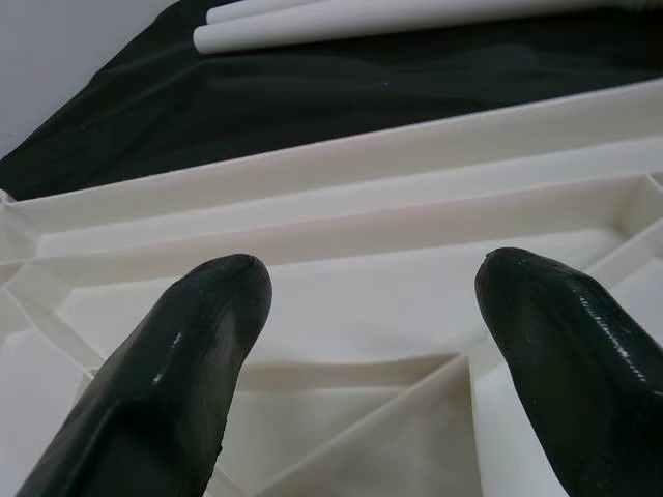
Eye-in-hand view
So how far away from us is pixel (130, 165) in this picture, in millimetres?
280

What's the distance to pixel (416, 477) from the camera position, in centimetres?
11.9

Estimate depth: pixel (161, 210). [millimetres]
227

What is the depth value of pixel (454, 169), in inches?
7.2

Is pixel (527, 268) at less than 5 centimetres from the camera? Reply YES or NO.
NO.

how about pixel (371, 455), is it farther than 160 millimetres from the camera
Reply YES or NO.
NO.

